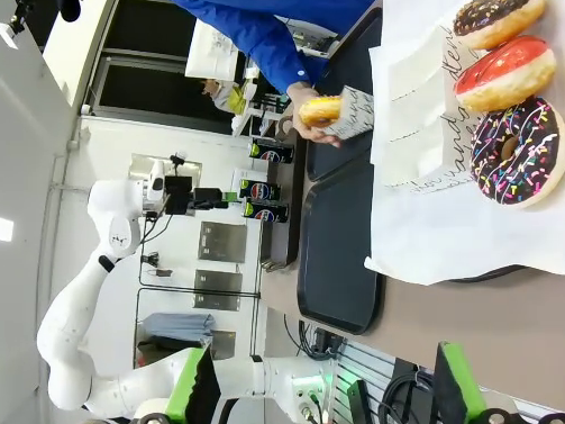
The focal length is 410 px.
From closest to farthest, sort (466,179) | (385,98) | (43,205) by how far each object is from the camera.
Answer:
1. (466,179)
2. (385,98)
3. (43,205)

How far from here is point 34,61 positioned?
270.8 centimetres

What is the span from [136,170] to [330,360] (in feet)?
11.702

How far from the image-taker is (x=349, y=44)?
756 millimetres

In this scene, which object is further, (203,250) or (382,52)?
(203,250)

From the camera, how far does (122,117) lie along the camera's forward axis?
160.18 inches

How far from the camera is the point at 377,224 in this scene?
1.558 feet

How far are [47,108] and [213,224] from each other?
2036mm

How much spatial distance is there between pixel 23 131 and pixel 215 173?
2039 millimetres

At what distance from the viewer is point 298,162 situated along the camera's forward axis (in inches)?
37.43

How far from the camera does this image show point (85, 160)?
3925 millimetres

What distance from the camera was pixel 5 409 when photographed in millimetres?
2503

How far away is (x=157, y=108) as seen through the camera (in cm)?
418.7

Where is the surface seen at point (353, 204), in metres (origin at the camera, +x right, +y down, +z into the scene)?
(0.115, -0.013, 0.659)

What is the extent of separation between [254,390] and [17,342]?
116.06 inches

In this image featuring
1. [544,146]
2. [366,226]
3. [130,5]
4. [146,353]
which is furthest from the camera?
[130,5]

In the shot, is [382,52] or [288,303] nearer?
[382,52]

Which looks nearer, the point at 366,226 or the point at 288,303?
the point at 366,226

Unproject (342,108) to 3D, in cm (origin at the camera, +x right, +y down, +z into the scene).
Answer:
(8.5, -15.1, 57.7)

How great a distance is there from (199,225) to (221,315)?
95.5cm

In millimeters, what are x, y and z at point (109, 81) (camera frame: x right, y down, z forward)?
(-1913, -1447, 4067)

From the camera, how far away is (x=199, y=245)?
412.2cm

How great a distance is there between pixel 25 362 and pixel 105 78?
3.007m
